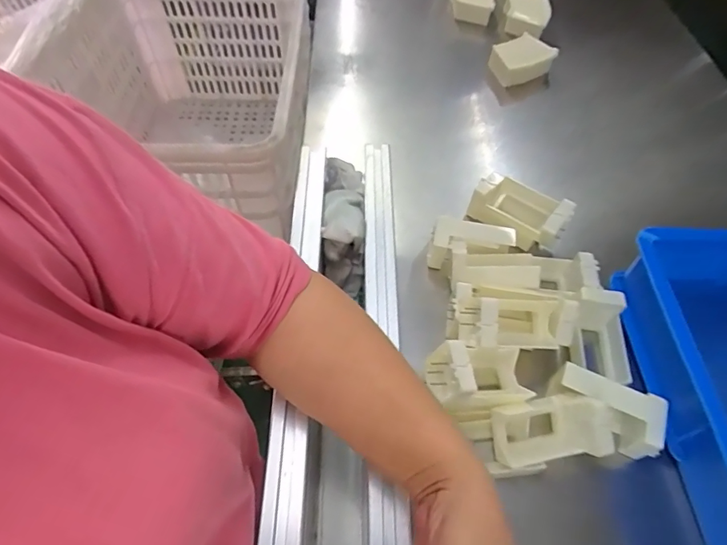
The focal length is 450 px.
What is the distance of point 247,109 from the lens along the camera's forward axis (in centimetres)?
102.0

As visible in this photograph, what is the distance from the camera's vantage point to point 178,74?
975 mm

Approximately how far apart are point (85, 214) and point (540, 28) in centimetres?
94.9

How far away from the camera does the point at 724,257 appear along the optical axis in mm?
514

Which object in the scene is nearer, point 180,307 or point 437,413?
point 180,307

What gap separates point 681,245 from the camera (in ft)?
1.648

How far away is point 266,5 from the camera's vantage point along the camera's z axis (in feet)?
2.849

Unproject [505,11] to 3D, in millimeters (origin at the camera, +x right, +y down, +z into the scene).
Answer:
(303, -559, 954)

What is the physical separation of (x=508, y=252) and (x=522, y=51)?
18.66 inches

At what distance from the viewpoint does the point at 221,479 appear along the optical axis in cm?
23.5

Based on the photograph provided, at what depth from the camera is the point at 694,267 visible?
1.725 ft

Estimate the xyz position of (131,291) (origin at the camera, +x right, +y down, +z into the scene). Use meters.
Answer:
(-0.107, 0.009, 0.205)

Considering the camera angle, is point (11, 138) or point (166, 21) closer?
point (11, 138)

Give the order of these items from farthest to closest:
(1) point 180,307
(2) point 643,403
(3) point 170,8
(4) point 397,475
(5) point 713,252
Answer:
(3) point 170,8 → (5) point 713,252 → (2) point 643,403 → (4) point 397,475 → (1) point 180,307

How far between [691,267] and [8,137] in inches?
24.95

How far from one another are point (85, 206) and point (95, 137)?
1.49 inches

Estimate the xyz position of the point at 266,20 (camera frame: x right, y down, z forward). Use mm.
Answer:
(-193, -502, 890)

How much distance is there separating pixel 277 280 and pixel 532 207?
0.409 meters

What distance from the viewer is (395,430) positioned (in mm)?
255

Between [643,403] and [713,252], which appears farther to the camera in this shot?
[713,252]

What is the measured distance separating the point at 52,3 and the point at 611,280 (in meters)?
0.887

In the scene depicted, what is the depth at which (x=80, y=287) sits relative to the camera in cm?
18.4

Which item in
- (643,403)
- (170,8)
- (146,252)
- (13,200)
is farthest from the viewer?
(170,8)
